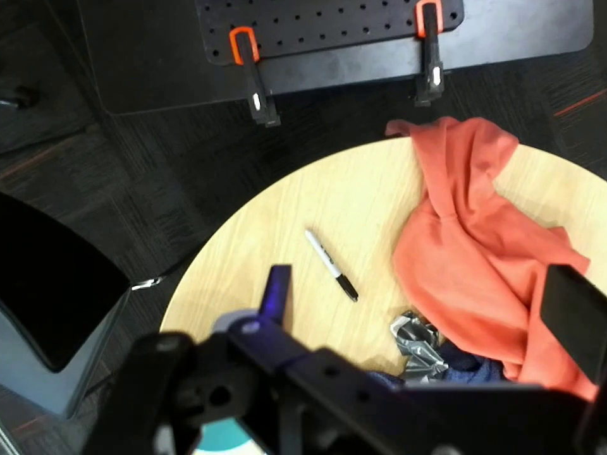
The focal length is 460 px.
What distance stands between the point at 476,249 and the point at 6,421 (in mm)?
1618

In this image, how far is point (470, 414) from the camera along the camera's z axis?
8.6cm

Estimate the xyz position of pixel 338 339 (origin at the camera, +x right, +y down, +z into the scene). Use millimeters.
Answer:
(56, 176, 728)

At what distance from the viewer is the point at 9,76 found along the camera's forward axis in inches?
55.07

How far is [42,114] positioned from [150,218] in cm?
42.7

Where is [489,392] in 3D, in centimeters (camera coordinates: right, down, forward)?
(3.8, 3.4, 9.3)

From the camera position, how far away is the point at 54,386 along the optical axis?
3.222 ft

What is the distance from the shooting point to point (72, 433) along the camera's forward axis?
1.54 meters

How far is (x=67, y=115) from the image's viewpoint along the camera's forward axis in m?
1.41

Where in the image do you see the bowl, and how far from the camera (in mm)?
(224, 435), 763 mm

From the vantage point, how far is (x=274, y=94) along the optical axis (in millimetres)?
633

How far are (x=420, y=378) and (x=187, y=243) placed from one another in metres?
0.94

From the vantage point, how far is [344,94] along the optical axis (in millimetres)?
1363

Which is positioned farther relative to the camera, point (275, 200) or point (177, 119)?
point (177, 119)

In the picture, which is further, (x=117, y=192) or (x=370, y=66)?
(x=117, y=192)

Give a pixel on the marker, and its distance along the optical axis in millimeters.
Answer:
(331,265), 699 millimeters

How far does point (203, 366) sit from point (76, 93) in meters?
1.50

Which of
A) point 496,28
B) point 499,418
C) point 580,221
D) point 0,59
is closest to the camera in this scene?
point 499,418

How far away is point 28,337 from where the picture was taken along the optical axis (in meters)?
0.67
